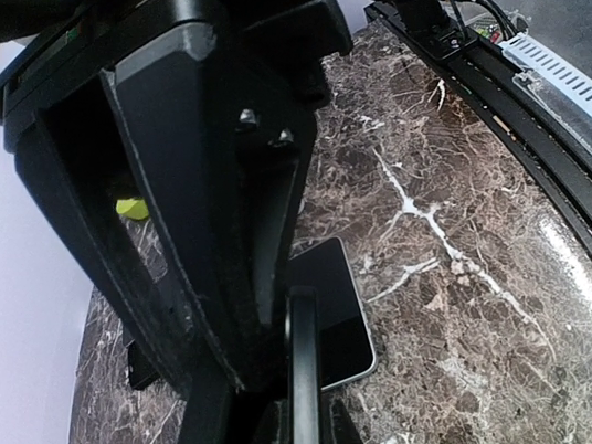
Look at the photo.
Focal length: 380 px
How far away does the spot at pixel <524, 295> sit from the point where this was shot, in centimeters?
24.0 cm
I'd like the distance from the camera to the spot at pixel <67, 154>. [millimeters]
78 mm
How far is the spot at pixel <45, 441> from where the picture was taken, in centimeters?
44.9 cm
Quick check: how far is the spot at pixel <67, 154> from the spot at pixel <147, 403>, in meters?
0.426 m
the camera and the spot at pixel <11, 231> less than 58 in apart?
yes
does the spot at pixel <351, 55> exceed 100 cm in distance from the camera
no
